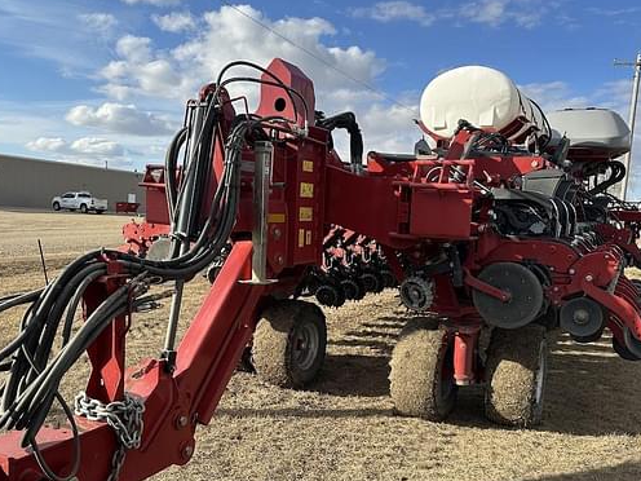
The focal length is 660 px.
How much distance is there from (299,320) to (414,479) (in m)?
1.92

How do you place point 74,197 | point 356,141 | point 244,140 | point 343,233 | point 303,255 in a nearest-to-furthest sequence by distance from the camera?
1. point 244,140
2. point 303,255
3. point 356,141
4. point 343,233
5. point 74,197

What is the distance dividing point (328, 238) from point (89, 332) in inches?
173

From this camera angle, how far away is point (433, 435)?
460 cm

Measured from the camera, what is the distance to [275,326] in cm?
540

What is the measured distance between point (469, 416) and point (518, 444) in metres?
0.58

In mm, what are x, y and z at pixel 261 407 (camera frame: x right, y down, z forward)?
(-452, 1286, 5014)

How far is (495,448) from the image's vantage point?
14.5 feet

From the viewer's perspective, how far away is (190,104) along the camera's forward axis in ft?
10.6

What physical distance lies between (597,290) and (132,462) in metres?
3.46

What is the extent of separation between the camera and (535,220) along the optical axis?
18.1 feet

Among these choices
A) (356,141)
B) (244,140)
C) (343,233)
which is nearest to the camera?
(244,140)

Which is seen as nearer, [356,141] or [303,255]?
[303,255]

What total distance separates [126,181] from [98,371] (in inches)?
2000

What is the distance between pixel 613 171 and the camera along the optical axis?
10.9m

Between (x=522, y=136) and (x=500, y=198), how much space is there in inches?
82.2

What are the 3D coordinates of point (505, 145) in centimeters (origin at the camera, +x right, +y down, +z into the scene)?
(182, -93, 651)

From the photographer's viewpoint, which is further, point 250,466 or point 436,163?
point 436,163

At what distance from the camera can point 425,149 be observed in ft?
23.7

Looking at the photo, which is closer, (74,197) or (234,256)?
(234,256)

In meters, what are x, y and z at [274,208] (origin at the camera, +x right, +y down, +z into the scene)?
(-0.25, -0.17, 3.55)

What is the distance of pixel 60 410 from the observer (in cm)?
465

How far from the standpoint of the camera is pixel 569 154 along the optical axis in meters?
10.2
